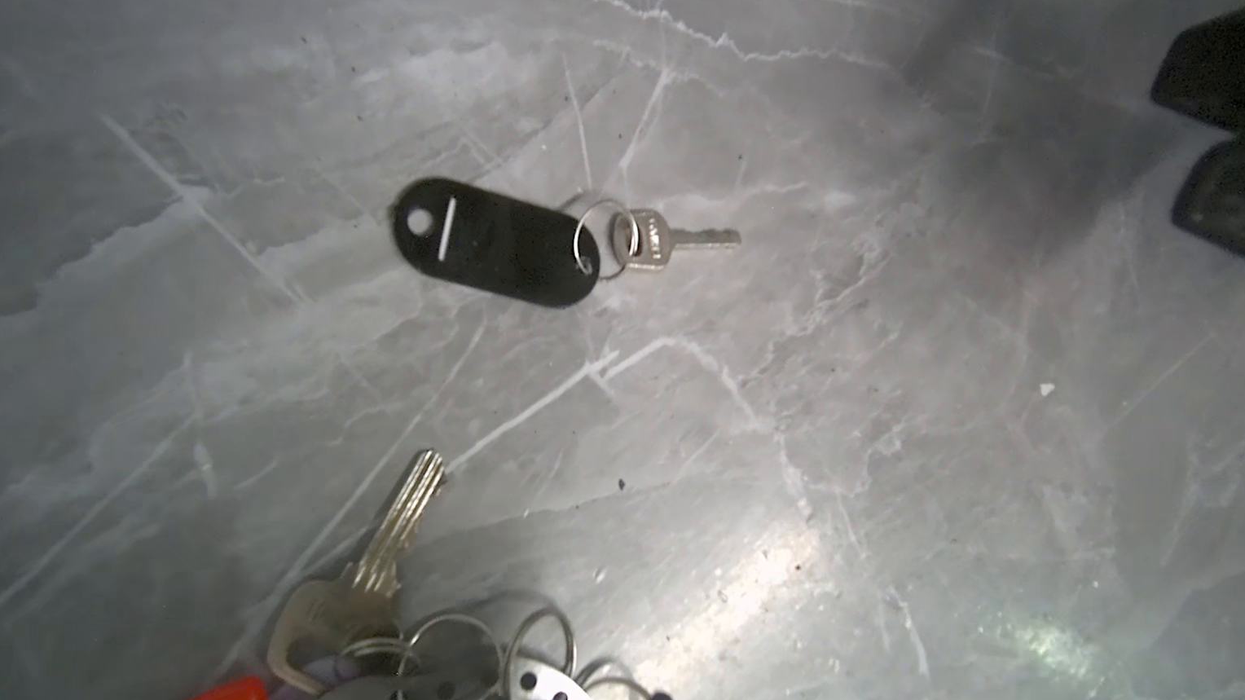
What horizontal direction, left or right, takes the small metal key at (337, 610) to the small silver key at (647, 248) in this picture? Return JSON. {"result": "right"}
Image-space vertical direction of the small metal key at (337, 610) relative to the black tag: up or down? Return JSON. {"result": "down"}
In the image, going from the small metal key at (337, 610) to the small silver key at (647, 248), is the direction up or down? Return JSON. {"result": "up"}
Is the black tag too wide for fingers limited to a 0.04 meters opening? Return JSON. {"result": false}
